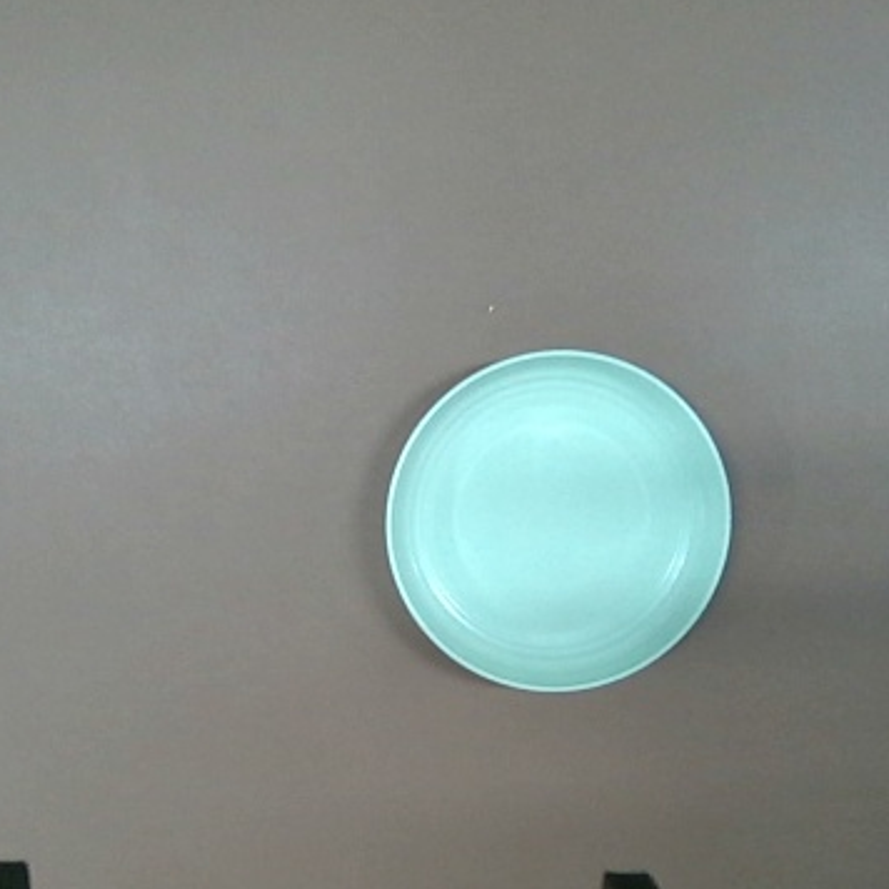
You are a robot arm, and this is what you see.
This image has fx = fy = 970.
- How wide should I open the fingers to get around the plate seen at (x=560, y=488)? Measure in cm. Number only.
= 18.5
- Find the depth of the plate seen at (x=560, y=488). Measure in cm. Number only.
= 53.4
